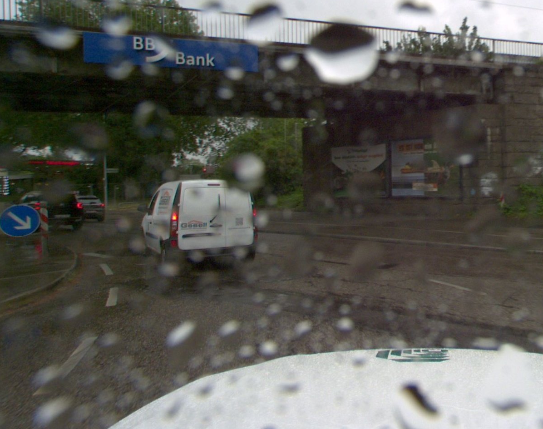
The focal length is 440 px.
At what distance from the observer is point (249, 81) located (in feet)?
54.7

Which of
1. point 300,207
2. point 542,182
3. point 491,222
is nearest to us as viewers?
point 491,222

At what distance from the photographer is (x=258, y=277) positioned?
29.2 feet

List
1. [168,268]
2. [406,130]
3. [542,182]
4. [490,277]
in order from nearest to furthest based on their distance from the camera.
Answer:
[490,277]
[168,268]
[542,182]
[406,130]

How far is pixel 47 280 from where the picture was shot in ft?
33.3

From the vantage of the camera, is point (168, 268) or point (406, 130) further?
point (406, 130)

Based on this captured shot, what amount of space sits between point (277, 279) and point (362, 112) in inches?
665

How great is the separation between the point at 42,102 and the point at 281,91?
11209mm

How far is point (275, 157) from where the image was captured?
31.7 metres

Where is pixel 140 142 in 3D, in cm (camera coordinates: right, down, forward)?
(-1031, -606, 4169)

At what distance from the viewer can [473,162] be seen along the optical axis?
1657 cm

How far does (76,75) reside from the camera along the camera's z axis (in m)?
16.4

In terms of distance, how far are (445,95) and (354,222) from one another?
649 centimetres

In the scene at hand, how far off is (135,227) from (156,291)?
2223 mm

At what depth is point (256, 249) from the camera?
9225 millimetres

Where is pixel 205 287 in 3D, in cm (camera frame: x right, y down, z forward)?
(-106, 129, 887)

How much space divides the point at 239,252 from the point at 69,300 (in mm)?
3366

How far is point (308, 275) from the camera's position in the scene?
809cm

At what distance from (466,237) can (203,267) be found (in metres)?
7.14

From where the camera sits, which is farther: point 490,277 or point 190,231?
point 190,231

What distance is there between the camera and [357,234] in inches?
557

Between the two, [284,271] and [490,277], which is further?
[284,271]

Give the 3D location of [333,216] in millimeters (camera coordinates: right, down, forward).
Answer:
(2884, 133, 20497)
